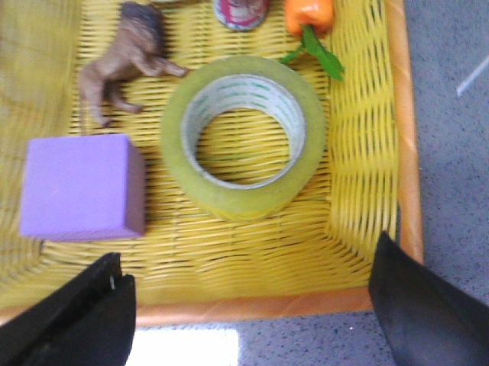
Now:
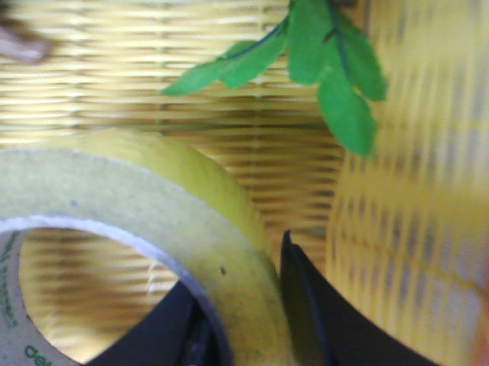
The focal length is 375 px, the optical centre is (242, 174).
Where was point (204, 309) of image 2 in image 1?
on the gripper
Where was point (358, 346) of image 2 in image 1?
on the gripper
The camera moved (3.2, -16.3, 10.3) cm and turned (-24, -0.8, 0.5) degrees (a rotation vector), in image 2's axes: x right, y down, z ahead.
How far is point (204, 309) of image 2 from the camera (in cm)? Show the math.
Match in image 1: it moves with the camera, so can't triangulate
Estimated depth ≈ 8.1 cm
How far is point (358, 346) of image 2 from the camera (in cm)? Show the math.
Match in image 1: it moves with the camera, so can't triangulate
Estimated depth ≈ 6.5 cm
